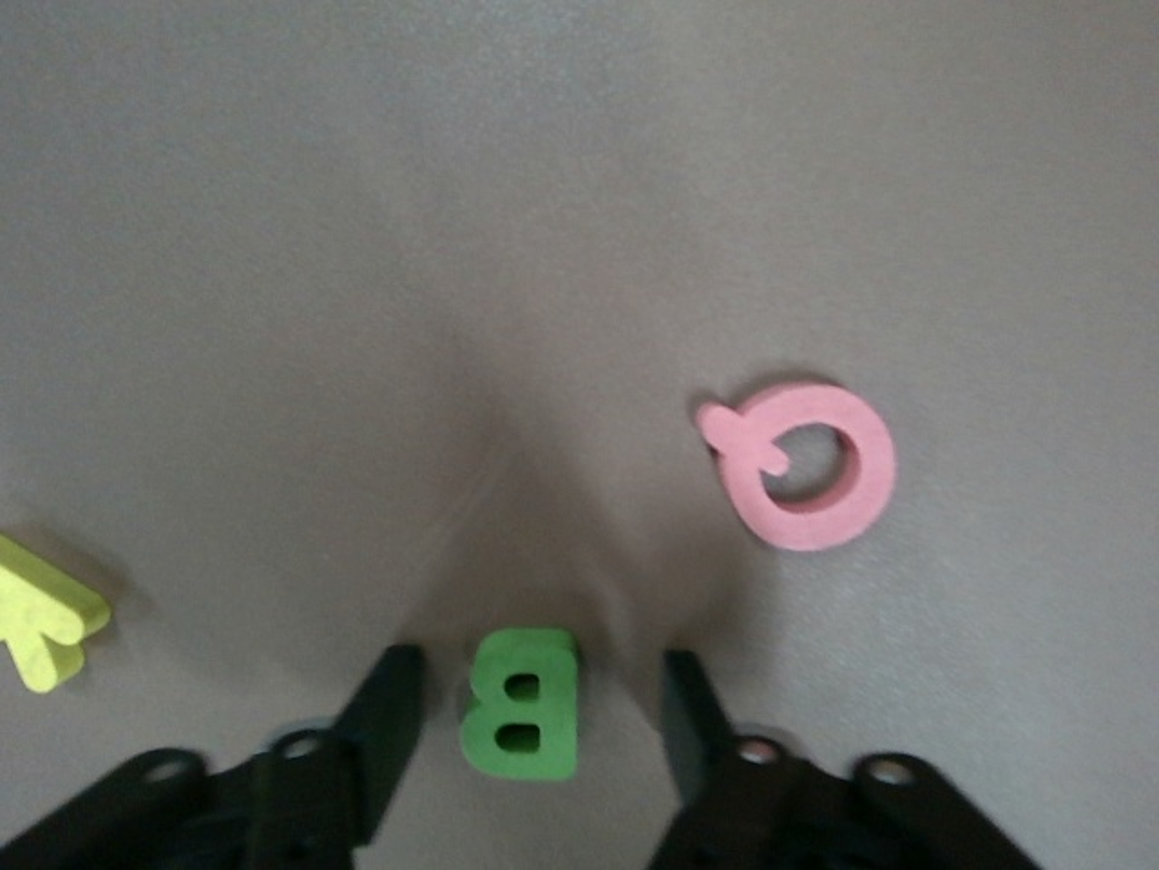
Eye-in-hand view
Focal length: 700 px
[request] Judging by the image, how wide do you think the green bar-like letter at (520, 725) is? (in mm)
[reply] 21 millimetres
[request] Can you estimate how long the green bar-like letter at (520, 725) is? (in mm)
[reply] 32 millimetres
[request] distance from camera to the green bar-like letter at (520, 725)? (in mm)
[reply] 150 millimetres
